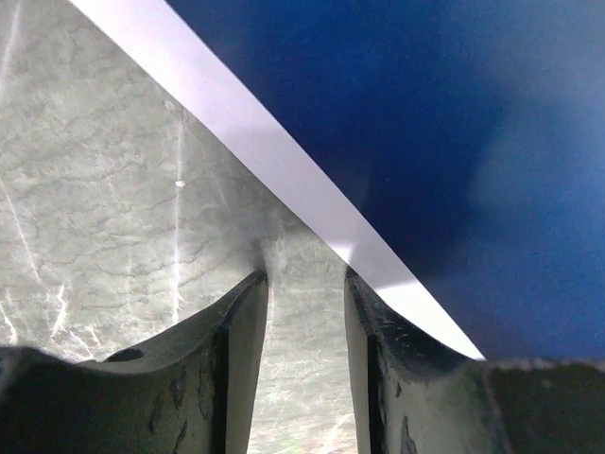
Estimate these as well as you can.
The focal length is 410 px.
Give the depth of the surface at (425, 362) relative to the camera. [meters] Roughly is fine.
Approximately 0.07 meters.
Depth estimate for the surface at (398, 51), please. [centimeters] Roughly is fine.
The camera is 9 centimeters from the surface at (398, 51).
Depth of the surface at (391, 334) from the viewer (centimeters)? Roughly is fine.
Roughly 9 centimeters.
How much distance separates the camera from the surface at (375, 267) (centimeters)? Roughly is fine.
Roughly 14 centimeters.
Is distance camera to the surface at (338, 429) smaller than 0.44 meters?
yes
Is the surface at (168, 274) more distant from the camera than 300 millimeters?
no
